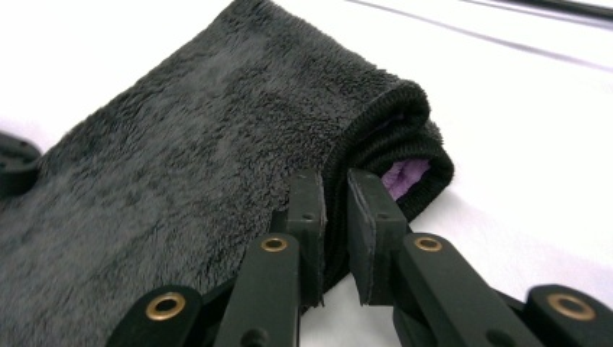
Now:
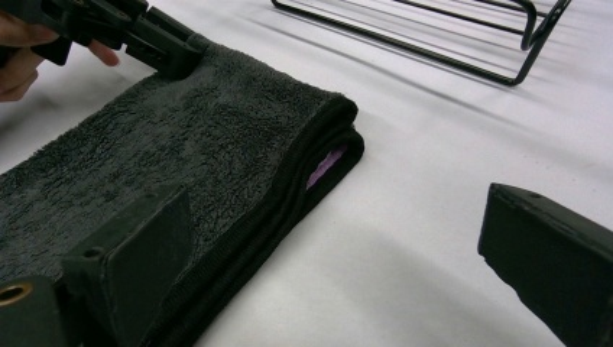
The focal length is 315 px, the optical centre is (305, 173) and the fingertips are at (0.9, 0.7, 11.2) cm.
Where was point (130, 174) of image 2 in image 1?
[155, 174]
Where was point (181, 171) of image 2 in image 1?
[209, 180]
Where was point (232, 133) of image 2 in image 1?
[275, 136]
